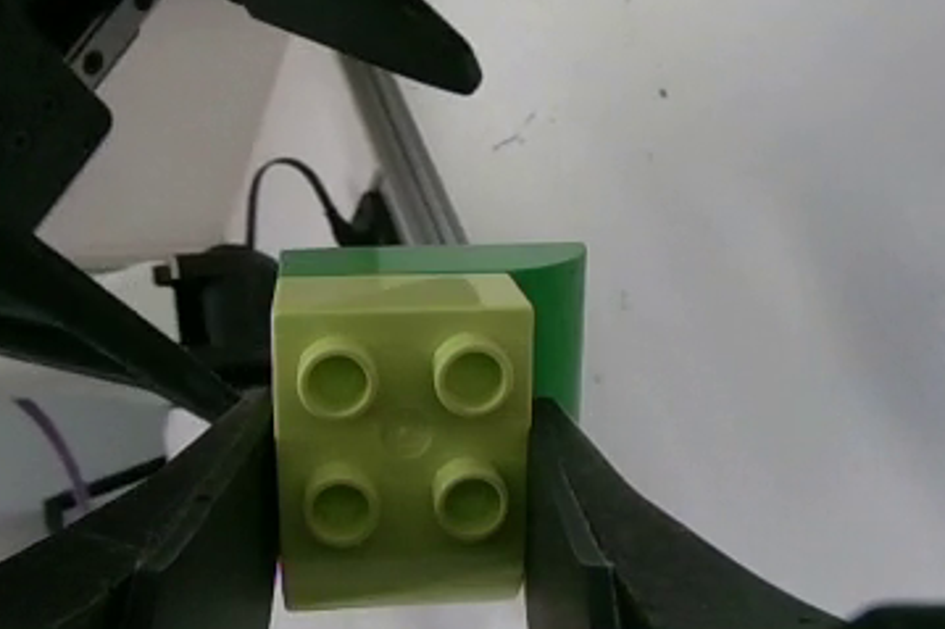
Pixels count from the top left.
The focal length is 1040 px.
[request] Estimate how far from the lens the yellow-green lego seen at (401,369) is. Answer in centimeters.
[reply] 12.5 centimeters.
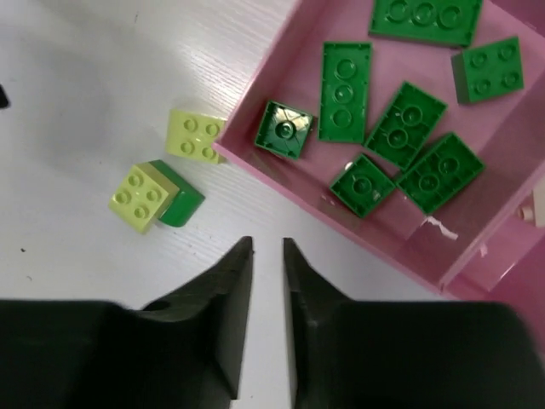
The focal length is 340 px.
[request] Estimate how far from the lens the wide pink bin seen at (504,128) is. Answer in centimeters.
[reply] 22.0 centimeters.
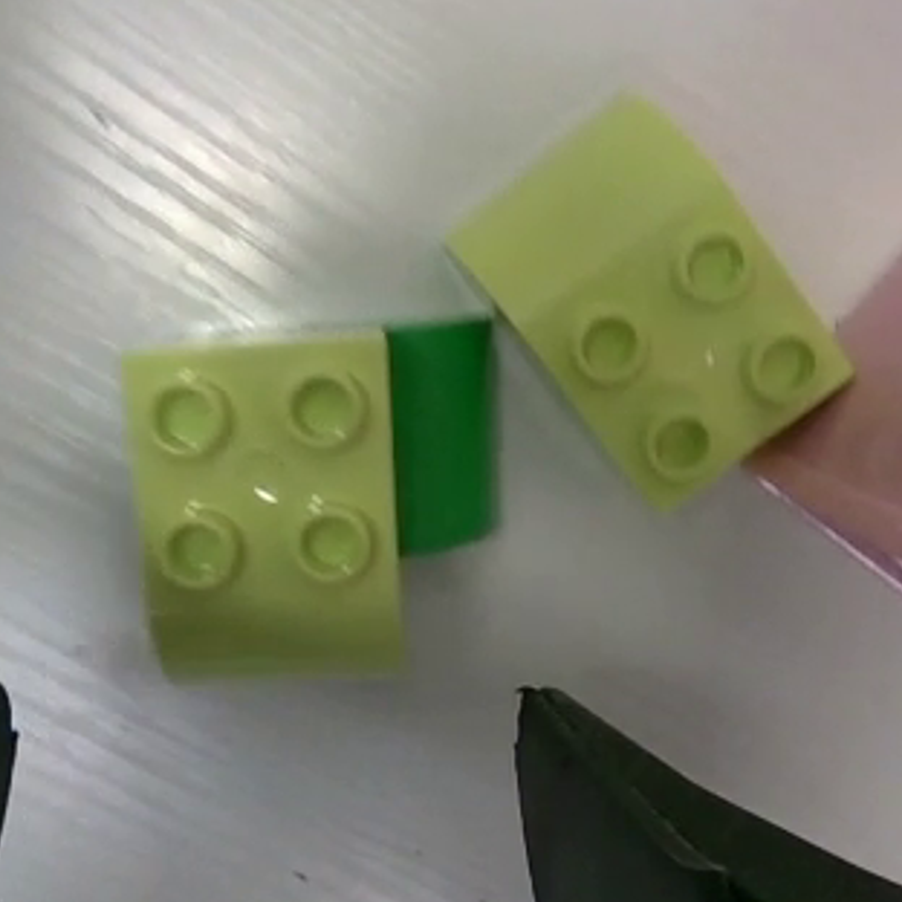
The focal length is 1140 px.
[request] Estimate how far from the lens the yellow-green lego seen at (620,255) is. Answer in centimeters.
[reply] 14.3 centimeters.
